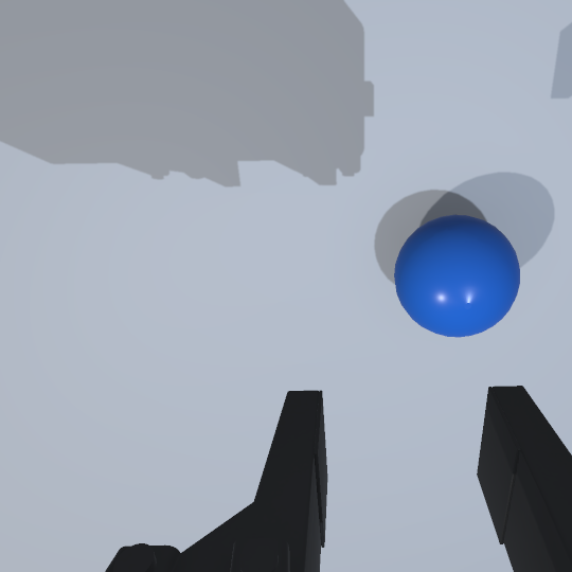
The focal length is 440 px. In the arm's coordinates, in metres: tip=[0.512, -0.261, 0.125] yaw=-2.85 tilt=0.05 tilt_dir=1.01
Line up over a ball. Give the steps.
Ball: at (457, 275)
Where the gripper would land: (379, 211)
Error right in the picture ~ 0.030 m
Error up in the picture ~ -0.010 m
Picture right, in the arm's axes = (cos(yaw), sin(yaw)) = (cos(-2.85), sin(-2.85)) = (-0.958, -0.287)
Picture up, in the arm's axes = (-sin(yaw), cos(yaw)) = (0.287, -0.958)
Move = error right * picture right + error up * picture up = 0.030 * (-0.958, -0.287) + (-0.010) * (0.287, -0.958) = (-0.032, 0.001) m
Goal = tip + move = (0.512, -0.261) + (-0.032, 0.001) = (0.480, -0.260) m
Distance to move = sqrt((-0.032)**2 + 0.001**2) = 0.032 m
Lined up before moving (within 0.02 m)? 0.032 >= 0.02, so no
